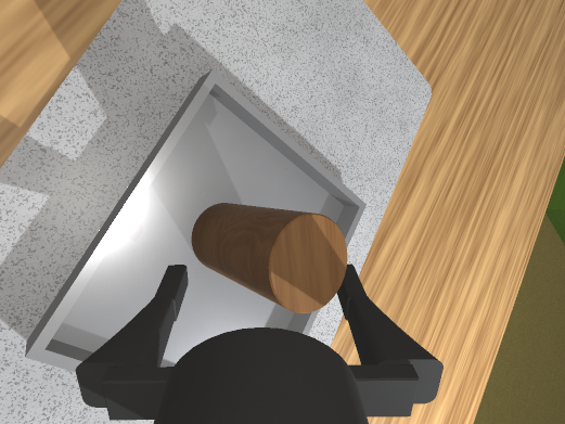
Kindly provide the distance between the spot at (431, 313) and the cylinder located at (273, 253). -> 26.5 centimeters
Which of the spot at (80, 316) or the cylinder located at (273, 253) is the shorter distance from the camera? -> the cylinder located at (273, 253)
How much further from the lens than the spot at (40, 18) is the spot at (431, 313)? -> 18.8 centimeters
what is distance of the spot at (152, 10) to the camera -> 17.7 centimeters
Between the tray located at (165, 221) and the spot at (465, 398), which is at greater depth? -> the spot at (465, 398)
